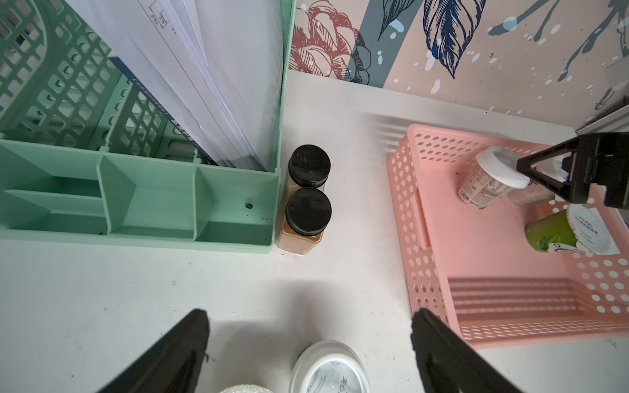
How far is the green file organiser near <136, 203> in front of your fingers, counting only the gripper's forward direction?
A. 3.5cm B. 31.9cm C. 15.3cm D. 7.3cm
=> C.
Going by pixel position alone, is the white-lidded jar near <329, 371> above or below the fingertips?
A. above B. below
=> B.
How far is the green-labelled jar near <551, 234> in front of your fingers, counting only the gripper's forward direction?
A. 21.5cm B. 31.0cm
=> A.
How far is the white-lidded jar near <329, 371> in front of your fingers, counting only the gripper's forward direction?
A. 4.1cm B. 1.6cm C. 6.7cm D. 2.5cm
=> A.
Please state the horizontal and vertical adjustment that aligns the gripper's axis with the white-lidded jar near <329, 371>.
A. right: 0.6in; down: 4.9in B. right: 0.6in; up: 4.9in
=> A.
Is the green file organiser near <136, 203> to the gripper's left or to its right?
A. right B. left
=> B.
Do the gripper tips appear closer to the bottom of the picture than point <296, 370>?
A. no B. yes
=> A.
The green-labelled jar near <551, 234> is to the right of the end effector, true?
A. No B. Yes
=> B.
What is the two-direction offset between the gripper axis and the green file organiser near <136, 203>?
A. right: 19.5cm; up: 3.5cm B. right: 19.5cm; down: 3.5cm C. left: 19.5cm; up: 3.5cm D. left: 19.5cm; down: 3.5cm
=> D.
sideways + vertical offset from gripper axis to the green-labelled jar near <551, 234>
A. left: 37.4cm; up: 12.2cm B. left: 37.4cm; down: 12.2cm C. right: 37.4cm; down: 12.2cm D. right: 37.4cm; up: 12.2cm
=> C.
